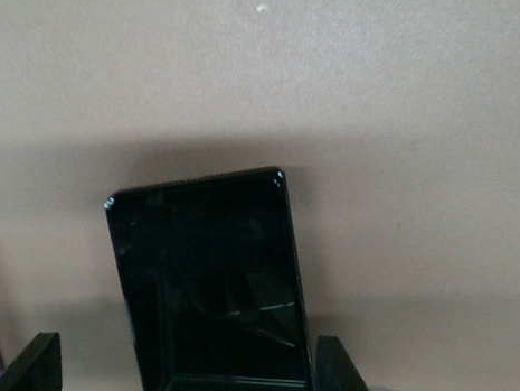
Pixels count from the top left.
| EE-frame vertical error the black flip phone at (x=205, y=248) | 3.7 cm up |
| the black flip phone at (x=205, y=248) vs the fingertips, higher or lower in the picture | higher |
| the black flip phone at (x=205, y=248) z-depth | 16.4 cm |
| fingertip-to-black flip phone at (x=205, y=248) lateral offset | 0.6 cm right |
